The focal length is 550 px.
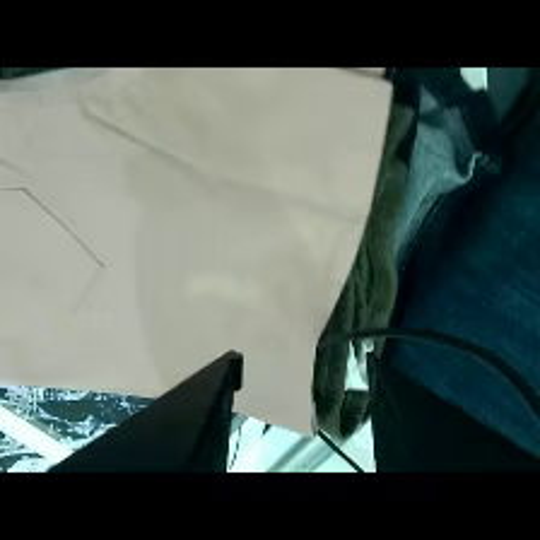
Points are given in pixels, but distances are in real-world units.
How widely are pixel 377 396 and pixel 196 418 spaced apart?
0.171 ft

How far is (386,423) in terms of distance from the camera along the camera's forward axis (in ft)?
0.455

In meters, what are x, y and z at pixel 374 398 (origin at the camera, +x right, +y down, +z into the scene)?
(0.038, 0.027, 0.149)

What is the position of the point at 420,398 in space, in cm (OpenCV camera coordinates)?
(4.4, 2.3, 13.0)

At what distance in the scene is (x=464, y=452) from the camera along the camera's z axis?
10.5cm

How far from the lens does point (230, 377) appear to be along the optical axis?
0.494ft

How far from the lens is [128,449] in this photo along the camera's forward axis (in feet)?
0.352

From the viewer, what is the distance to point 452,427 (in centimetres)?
11.5

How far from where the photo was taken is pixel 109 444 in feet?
0.359

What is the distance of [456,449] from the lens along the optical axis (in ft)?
0.347

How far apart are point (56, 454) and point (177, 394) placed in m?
0.441

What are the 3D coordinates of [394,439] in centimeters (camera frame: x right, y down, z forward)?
(3.8, 3.4, 13.3)

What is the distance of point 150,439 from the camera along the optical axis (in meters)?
0.111

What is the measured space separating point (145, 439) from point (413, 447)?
0.186 feet

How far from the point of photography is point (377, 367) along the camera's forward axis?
0.499 ft
